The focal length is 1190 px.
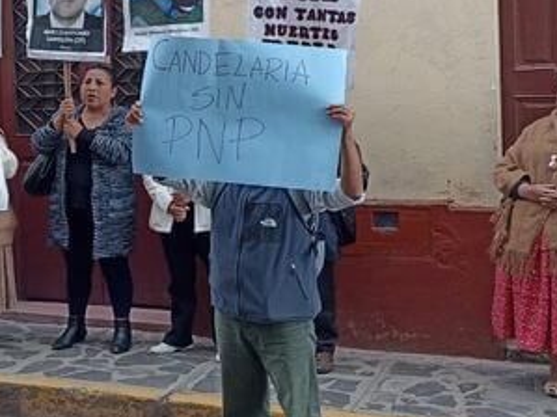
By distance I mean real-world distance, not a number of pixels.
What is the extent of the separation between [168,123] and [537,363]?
122 inches

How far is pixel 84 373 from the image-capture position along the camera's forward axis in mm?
6760

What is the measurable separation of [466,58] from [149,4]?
1.87 metres

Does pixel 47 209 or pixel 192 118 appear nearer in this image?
pixel 192 118

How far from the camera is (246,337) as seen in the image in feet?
16.0

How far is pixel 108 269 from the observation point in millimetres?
7318

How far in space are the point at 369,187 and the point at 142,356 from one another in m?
1.71

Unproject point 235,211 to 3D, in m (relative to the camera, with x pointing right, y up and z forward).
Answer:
(-0.17, -0.01, 4.82)

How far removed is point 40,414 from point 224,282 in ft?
7.09

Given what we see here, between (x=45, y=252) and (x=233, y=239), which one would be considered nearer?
(x=233, y=239)

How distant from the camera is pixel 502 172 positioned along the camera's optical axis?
634cm

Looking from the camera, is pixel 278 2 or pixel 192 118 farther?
pixel 278 2

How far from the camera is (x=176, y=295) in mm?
7326

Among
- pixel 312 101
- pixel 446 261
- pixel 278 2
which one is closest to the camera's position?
pixel 312 101

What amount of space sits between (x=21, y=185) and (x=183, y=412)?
9.18 feet

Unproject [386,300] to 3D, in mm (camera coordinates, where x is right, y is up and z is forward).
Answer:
(627, -543, 7245)

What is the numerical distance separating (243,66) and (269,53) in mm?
122

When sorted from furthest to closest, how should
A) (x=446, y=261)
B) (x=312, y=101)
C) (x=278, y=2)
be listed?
(x=446, y=261), (x=278, y=2), (x=312, y=101)

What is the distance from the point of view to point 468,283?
7092 millimetres

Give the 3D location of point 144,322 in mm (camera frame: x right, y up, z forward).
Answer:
(-889, -760, 7898)

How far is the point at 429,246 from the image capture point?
7136 mm

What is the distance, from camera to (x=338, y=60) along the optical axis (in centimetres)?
480

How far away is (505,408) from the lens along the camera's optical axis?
6183mm
